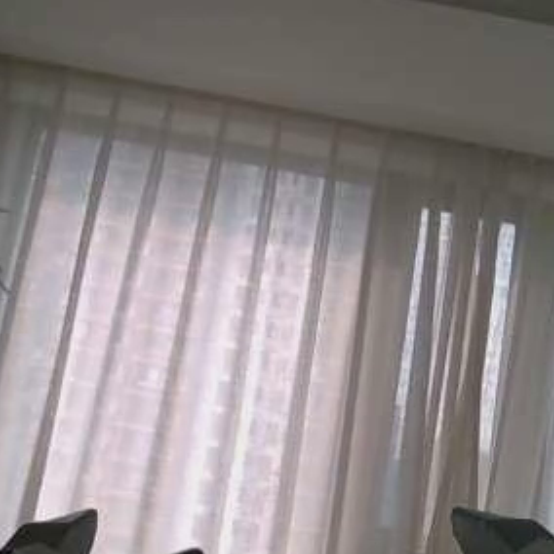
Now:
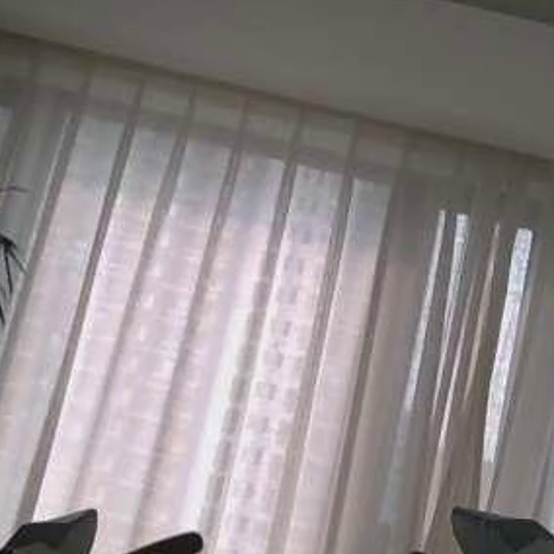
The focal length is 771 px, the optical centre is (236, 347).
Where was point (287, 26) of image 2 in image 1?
[262, 32]
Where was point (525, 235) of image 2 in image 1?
[509, 229]
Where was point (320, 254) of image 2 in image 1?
[304, 257]
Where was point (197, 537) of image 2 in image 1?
[200, 552]
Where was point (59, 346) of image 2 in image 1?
[47, 365]
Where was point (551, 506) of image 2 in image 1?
[548, 503]
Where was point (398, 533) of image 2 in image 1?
[399, 535]
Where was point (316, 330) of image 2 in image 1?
[306, 333]
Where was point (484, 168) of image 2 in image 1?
[464, 165]
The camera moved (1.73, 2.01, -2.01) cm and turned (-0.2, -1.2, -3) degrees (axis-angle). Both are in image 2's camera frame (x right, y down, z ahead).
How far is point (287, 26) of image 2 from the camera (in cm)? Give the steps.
In image 1: (262, 32)
Lens distortion: small
Corrected for the turn = (262, 32) rotated by (0.2, 1.2, 3) degrees = (295, 31)
Disparity in x = 295 − 287 = 8 px, too small to triangulate
Depth by eye ≈ 206.1 cm
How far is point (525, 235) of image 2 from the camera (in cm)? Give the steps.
In image 1: (509, 229)
Lens distortion: small
Corrected for the turn = (509, 229) rotated by (0.2, 1.2, 3) degrees = (533, 240)
Disparity in x = 533 − 525 = 8 px, too small to triangulate
Depth by eye ≈ 264.2 cm
